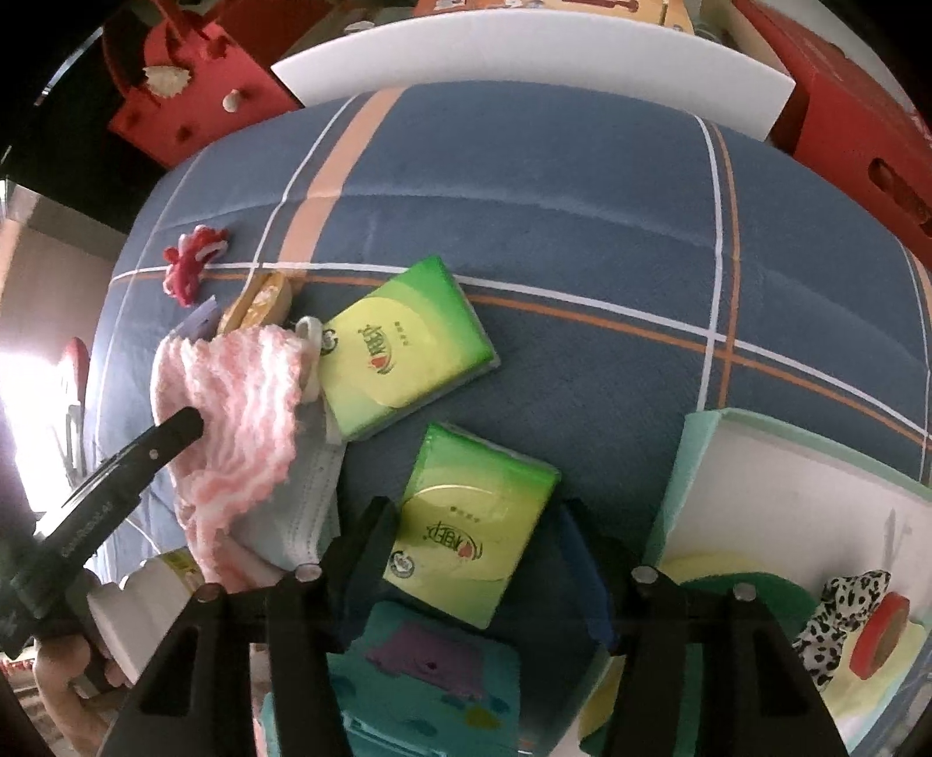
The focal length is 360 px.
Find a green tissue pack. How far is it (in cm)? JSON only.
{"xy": [472, 524], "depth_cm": 11.5}
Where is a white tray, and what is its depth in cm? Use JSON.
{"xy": [775, 495], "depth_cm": 10.7}
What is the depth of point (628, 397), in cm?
12.8
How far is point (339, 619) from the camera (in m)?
0.066
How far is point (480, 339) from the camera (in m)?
0.120
